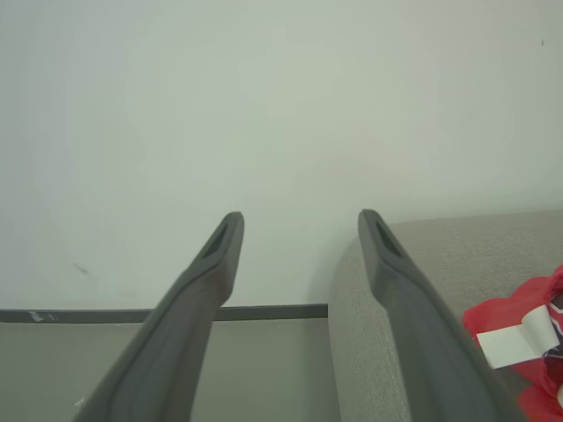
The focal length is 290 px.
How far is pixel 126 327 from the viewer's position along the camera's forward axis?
27.86 inches

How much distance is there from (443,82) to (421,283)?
0.417m

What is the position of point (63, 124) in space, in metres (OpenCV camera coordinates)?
(-0.351, -0.140, 0.459)

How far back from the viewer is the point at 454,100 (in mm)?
401

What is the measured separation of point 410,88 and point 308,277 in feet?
1.334

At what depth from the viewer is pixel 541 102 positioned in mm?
390

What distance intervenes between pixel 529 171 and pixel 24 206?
91.4 cm

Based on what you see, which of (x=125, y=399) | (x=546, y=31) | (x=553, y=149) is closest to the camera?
(x=125, y=399)

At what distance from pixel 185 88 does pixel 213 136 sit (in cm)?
7.9

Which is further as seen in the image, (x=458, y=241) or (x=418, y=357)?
(x=458, y=241)

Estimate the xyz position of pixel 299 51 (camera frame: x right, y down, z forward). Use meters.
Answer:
(0.025, -0.213, 0.379)

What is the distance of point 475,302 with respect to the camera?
0.282m

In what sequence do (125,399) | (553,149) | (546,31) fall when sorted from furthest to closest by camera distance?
(553,149) → (546,31) → (125,399)

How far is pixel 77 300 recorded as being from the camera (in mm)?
703

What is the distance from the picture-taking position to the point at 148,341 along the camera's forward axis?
62 mm

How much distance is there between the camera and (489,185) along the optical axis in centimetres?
47.3

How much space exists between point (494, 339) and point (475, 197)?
373mm

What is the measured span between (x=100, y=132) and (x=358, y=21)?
419mm

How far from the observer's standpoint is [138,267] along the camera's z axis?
629 millimetres

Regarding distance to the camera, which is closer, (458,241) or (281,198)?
(458,241)

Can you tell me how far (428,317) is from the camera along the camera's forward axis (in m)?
0.064

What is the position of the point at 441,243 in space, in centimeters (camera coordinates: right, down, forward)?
(21.0, 4.2, 37.0)

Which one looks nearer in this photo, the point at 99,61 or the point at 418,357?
the point at 418,357
